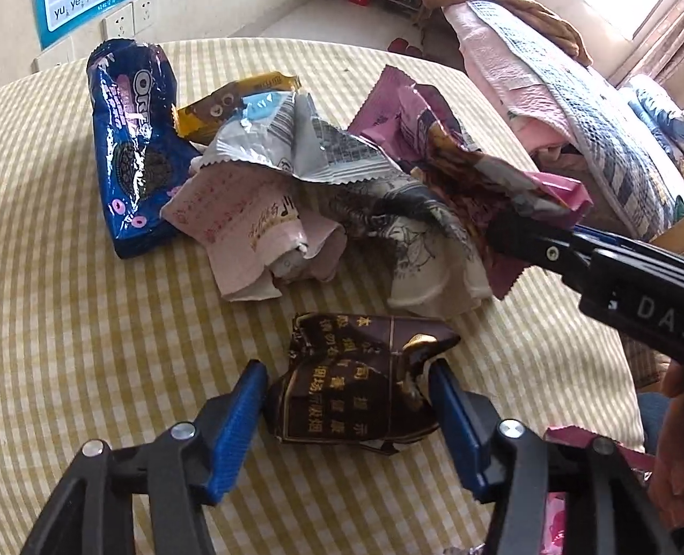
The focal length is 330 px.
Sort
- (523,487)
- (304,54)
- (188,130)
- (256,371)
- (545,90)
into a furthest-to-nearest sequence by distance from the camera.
(545,90) → (304,54) → (188,130) → (256,371) → (523,487)

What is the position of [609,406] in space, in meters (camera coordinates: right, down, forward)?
(0.194, 0.094, 0.167)

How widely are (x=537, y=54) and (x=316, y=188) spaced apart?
2.004 ft

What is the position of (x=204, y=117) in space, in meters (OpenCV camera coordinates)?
(-0.073, -0.084, 0.148)

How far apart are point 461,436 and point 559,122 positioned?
375 millimetres

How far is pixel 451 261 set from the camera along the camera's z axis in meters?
0.12

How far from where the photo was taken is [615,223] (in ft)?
1.16

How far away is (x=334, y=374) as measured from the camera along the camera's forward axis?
10.3 cm

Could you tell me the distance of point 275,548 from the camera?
0.09 metres

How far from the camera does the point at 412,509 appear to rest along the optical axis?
114mm

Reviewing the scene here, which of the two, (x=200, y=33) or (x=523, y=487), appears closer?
(x=523, y=487)

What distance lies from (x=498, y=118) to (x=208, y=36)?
95.5 centimetres

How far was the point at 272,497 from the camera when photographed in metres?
0.10

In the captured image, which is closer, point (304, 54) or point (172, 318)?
point (172, 318)

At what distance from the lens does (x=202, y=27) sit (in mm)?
703

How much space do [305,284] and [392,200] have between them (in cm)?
5.4

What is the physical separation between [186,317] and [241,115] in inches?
3.31

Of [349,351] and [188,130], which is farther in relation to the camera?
[188,130]

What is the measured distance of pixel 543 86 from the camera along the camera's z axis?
0.34 metres

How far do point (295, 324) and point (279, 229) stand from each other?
3.5cm

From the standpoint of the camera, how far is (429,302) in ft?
0.42

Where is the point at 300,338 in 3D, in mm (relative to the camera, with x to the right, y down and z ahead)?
(-15, 22, 118)

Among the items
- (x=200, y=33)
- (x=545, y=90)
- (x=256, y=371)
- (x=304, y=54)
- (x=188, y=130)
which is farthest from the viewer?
(x=200, y=33)
